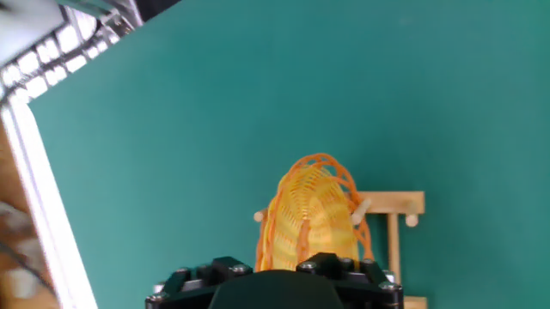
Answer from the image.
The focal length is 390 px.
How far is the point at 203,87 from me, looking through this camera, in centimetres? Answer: Roughly 45.2 centimetres
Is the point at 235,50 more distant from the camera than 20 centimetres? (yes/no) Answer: Yes
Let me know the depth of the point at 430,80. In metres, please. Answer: Roughly 0.389 metres
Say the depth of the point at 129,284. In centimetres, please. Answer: Roughly 47.4 centimetres
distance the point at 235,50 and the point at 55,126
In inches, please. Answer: Roughly 10.1 inches
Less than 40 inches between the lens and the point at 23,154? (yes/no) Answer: Yes
